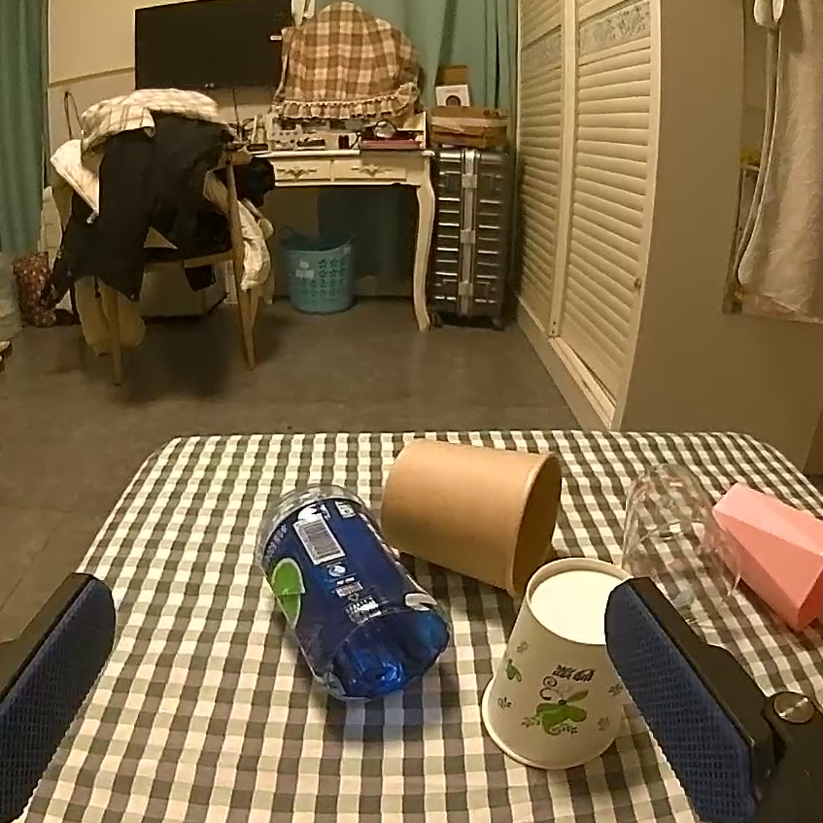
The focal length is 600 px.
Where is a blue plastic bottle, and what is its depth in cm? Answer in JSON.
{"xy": [348, 601], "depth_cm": 25.5}
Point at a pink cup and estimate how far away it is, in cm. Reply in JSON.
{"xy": [780, 553], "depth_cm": 28.5}
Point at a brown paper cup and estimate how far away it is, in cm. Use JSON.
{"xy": [469, 514], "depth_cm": 31.4}
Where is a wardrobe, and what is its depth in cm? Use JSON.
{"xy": [625, 135], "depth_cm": 128.2}
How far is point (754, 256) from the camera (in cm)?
103.9
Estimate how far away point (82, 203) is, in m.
1.526
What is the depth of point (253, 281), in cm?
180.2
